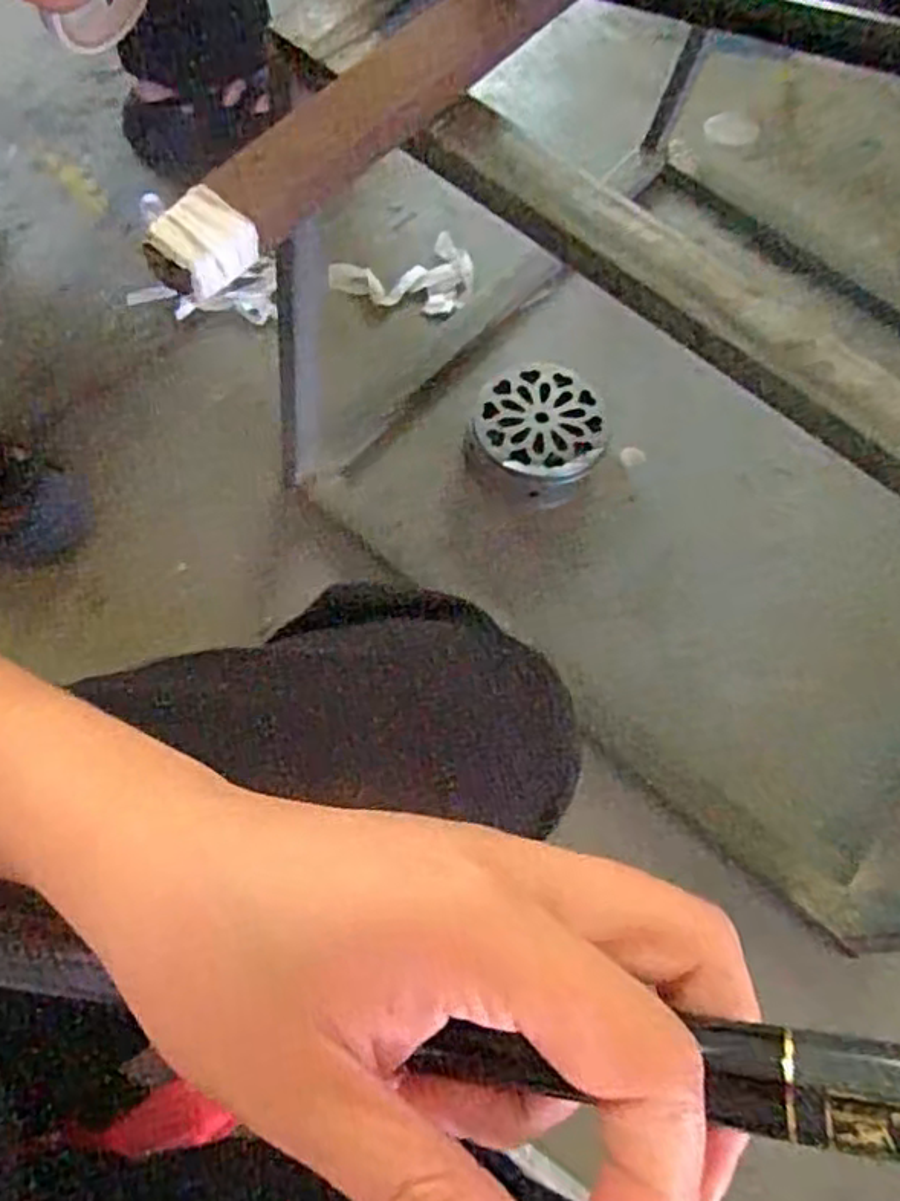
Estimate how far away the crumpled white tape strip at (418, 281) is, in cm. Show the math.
Edges: (331, 289), (465, 250)
Actual size ≈ 16.3 cm
Size in the image = √((465 - 331)² + (289 - 250)²) = 140 px
Focal length ≈ 900 px
Depth = focal length · actual size / size in the image = 900 · 16.3 / 140 = 104.8 cm
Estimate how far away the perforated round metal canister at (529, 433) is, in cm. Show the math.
Edges: (468, 433), (607, 433)
Actual size ≈ 14.7 cm
Size in the image = 607 - 468 = 139 px
Depth = focal length · actual size / size in the image = 900 · 14.7 / 139 = 95.2 cm
